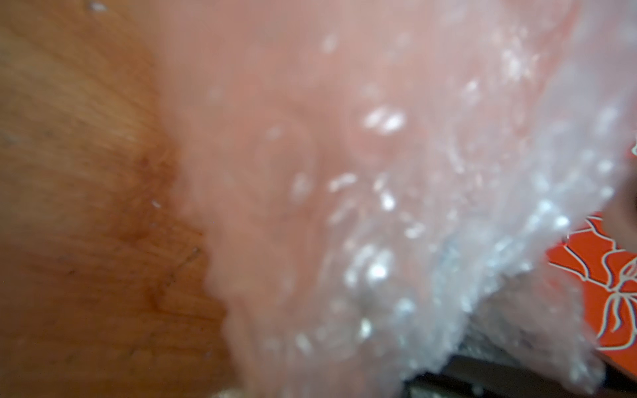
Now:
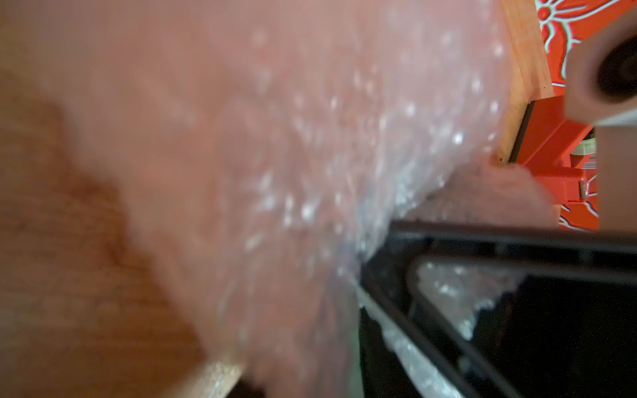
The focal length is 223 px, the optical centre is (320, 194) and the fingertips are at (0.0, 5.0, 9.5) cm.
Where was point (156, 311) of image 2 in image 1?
[184, 358]
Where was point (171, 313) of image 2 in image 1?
[201, 360]
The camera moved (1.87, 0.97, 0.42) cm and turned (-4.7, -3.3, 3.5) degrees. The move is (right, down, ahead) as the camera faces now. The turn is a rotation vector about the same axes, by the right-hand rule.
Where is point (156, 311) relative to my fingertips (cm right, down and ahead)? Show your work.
In image 1: (184, 358)
Lens distortion: small
Without the rotation = (184, 358) rotated by (4.7, 3.3, -3.5) degrees = (216, 334)
Disparity in x = 216 - 156 = 60 px
Pixels from centre = 216 - 320 = -104 px
Depth = (focal length * move right - pixels from centre * move ahead) / disparity = (223 * 1.87 - (-104) * 0.42) / 60 = (417.01 - (-43.68)) / 60 = 460.69 / 60 = 7.7 cm
Right of the camera ~ -5.7 cm
Down from the camera ~ 3.8 cm
From the fingertips = (right, down, depth) - fingertips = (-5.7, 3.8, 7.7) - (0.0, 5.0, 9.5) = (-5.7, -1.2, -1.8) cm
Is that point where the fingertips would close? no
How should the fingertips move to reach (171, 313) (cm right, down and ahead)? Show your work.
In image 1: (201, 360)
Lens distortion: small
Without the rotation = (201, 360) rotated by (4.7, 3.3, -3.5) degrees = (232, 335)
Disparity in x = 232 - 171 = 61 px
Pixels from centre = 232 - 320 = -88 px
Depth = (focal length * move right - pixels from centre * move ahead) / disparity = (223 * 1.87 - (-88) * 0.42) / 61 = (417.01 - (-36.96)) / 61 = 453.97 / 61 = 7.4 cm
Right of the camera ~ -5.0 cm
Down from the camera ~ 3.8 cm
From the fingertips = (right, down, depth) - fingertips = (-5.0, 3.8, 7.4) - (0.0, 5.0, 9.5) = (-5.0, -1.2, -2.1) cm
Is that point where the fingertips would close? no
